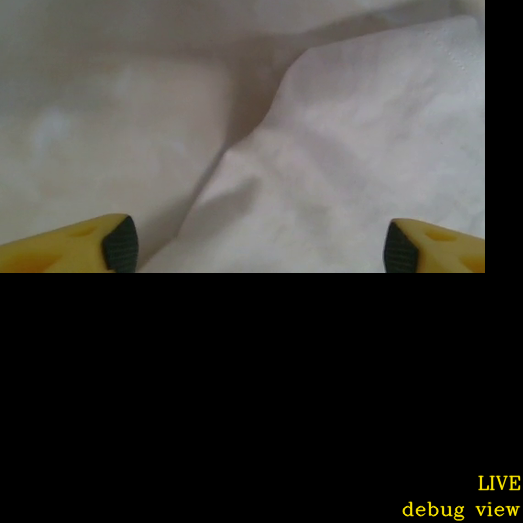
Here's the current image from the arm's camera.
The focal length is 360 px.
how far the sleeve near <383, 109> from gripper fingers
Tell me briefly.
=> The gap between the jaw tips and the sleeve near <383, 109> is about 0.082 meters.
